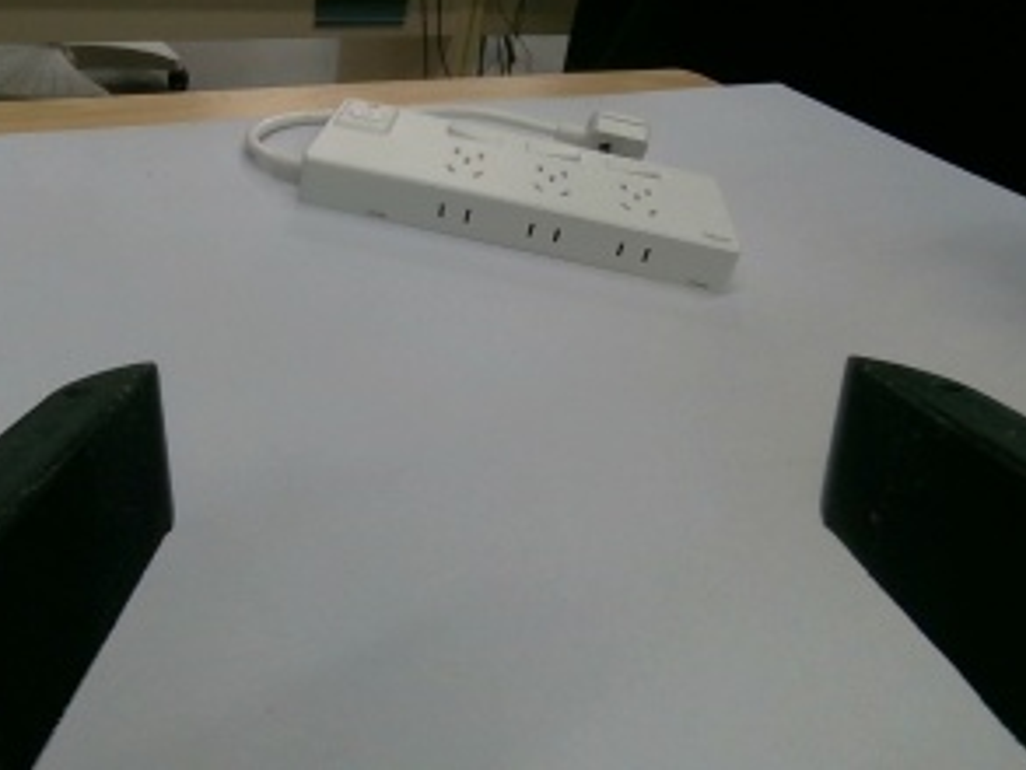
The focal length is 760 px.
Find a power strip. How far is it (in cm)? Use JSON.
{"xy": [453, 176], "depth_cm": 37.1}
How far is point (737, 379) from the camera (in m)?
0.317
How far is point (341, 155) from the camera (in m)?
0.371
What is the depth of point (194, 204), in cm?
36.2
